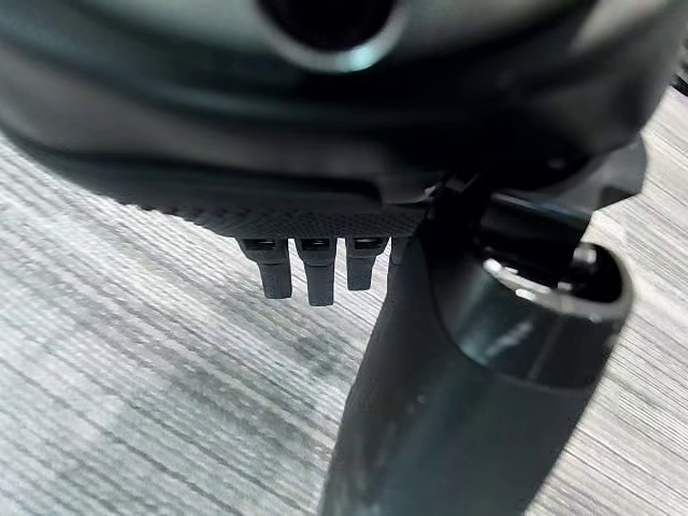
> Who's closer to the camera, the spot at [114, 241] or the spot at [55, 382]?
the spot at [55, 382]
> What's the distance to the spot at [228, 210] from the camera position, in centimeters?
approximately 7.4 cm
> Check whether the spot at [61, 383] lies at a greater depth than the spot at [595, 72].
yep
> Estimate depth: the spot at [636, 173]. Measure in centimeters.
approximately 6.0 cm
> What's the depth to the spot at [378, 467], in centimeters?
approximately 6.5 cm
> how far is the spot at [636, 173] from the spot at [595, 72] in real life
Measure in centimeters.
approximately 2.8 cm
